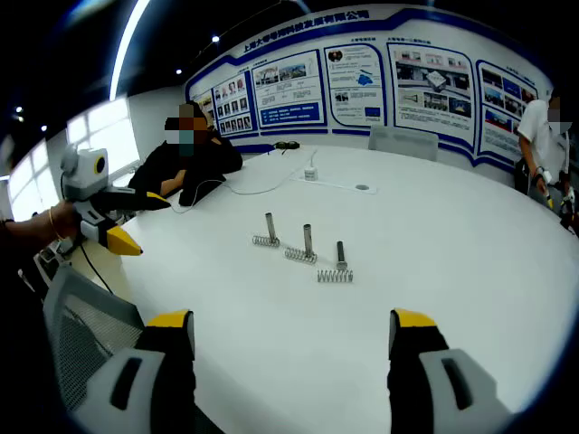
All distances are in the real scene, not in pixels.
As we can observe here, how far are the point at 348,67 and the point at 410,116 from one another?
89.2 cm

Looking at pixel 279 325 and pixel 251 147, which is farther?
pixel 251 147

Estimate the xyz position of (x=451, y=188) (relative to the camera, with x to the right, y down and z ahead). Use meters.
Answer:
(0.561, -0.124, 0.488)

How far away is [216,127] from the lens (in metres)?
3.39

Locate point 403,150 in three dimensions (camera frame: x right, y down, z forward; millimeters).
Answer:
(635, -418, 896)

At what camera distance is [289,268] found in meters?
0.29

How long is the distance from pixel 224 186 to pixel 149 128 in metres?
4.45

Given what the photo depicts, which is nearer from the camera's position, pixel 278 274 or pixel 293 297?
pixel 293 297

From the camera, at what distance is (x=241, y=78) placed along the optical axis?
2403 millimetres

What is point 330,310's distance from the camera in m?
0.22

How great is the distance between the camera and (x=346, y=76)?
165.4 cm

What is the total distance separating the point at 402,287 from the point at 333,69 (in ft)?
7.97

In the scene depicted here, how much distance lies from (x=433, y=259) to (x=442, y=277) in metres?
0.04

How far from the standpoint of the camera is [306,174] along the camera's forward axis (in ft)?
1.96

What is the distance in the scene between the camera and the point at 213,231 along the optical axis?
0.41m

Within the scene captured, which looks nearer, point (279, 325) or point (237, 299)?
point (279, 325)

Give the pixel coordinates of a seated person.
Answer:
[194,159]

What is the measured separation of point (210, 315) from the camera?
0.23 metres
